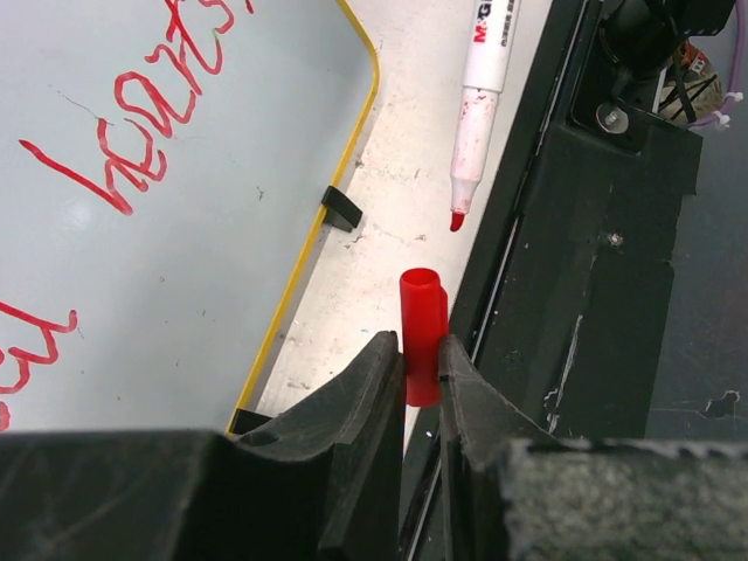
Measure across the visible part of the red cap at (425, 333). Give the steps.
True size ≈ 4.1 cm
Endpoints: (422, 268), (429, 405)
Apparent size = √((429 - 422)² + (405 - 268)²) = 137 px
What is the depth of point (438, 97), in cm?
39.3
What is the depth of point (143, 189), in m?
0.219
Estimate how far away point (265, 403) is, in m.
0.305
